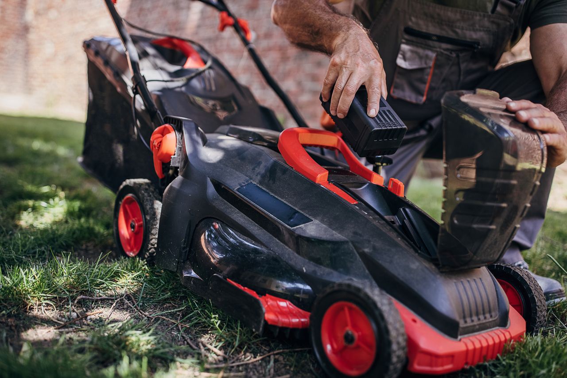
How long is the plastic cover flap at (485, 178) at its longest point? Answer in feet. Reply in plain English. Around 1 ft long.
